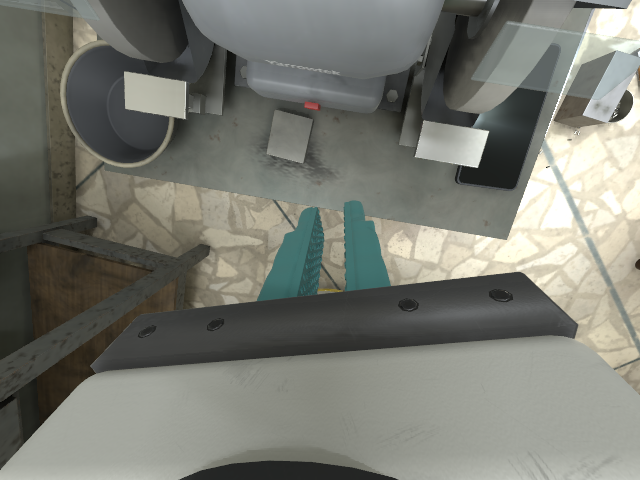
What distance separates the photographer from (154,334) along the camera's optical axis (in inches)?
2.97

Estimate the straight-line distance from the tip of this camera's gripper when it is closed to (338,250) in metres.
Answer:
0.963

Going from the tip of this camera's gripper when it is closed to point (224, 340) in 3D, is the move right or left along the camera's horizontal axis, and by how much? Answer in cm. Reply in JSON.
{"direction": "left", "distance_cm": 3.3}

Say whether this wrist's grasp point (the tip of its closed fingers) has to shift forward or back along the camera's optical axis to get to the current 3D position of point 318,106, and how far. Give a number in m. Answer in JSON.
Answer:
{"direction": "forward", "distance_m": 0.122}

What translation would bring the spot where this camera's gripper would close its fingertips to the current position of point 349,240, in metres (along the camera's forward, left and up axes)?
(-0.057, -0.004, -0.013)

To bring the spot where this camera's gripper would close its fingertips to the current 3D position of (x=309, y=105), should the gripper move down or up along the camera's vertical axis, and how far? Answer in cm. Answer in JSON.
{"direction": "up", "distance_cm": 13.7}

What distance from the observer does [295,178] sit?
37.4cm

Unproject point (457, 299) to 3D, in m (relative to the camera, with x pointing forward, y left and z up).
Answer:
(0.065, -0.032, -0.014)

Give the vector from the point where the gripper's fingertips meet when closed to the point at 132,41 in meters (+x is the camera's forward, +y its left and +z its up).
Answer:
(0.025, 0.152, 0.138)

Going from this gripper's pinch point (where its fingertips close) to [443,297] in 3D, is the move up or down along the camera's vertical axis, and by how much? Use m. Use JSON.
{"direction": "down", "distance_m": 0.027}

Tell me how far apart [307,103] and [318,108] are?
13mm

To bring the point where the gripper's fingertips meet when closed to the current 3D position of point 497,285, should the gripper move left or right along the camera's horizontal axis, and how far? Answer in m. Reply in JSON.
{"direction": "right", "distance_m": 0.034}

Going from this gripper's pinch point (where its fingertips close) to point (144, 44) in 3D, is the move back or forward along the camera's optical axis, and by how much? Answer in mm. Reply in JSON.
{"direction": "forward", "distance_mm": 37}

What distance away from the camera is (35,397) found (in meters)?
1.222

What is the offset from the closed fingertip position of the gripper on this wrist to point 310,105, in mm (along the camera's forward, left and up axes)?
(122, 20, 137)

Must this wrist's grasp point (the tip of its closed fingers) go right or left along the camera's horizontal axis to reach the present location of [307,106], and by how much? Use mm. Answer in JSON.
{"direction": "left", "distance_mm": 23}

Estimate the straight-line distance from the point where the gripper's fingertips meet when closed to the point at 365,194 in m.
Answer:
0.201

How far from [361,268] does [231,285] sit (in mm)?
1208

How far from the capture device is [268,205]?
1.114 m
